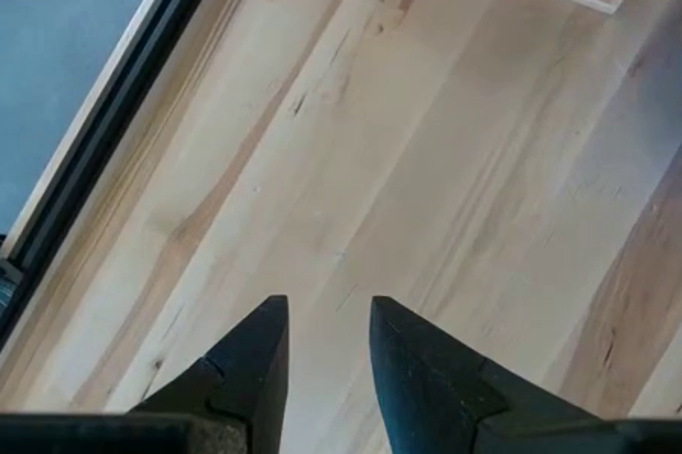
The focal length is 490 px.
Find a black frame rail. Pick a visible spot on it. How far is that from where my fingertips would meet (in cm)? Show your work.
Where the fingertips would meet: at (335, 319), depth ≈ 11.0 cm
Black frame rail: at (143, 63), depth ≈ 34.3 cm
Forward = object depth - fingertip depth = 34.3 - 11.0 = 23.3 cm
Right of the fingertips ≈ -11.3 cm
Down from the fingertips ≈ -13.8 cm
Total distance = √(forward² + right² + down²) = √(23.3² + (-11.3)² + (-13.8)²) = 29.3 cm
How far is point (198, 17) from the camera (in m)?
0.36
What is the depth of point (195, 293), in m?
0.33
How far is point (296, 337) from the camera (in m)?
0.31
